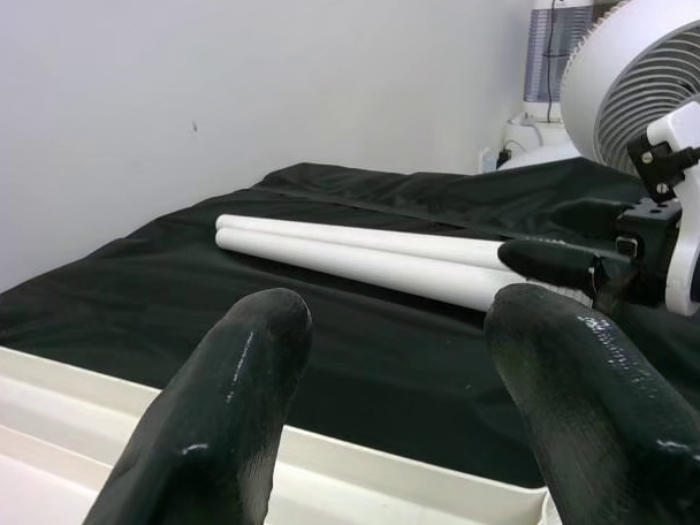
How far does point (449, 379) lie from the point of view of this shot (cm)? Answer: Somewhere near 29.0 centimeters.
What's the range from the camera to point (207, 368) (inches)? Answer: Point (207, 368) sits about 2.7 inches away.
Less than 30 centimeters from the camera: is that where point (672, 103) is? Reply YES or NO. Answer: NO
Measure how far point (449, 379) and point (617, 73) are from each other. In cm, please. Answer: Around 51.2 centimeters.
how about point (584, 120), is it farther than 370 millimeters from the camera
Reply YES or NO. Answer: YES
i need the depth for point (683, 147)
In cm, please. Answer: That's 25.6 centimeters.
